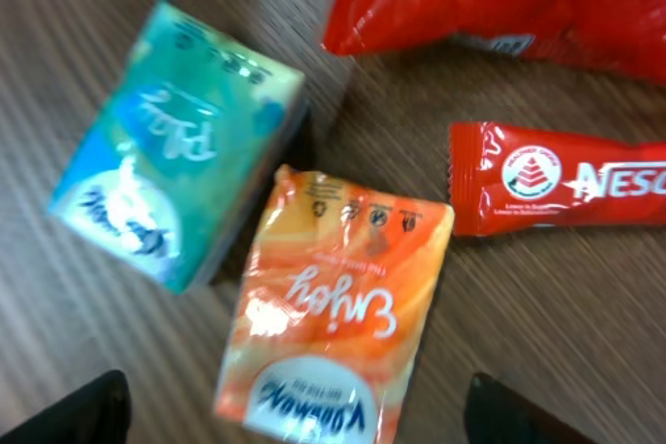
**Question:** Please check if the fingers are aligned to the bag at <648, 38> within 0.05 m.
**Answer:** No.

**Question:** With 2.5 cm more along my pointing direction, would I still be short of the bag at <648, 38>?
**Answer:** Yes.

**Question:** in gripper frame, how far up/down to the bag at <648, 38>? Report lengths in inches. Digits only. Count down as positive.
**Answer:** -2.8

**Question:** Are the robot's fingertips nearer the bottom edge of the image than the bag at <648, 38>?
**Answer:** Yes.

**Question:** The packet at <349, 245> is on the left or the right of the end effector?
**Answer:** right

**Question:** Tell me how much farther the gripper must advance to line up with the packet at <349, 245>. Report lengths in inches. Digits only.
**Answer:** 1.3

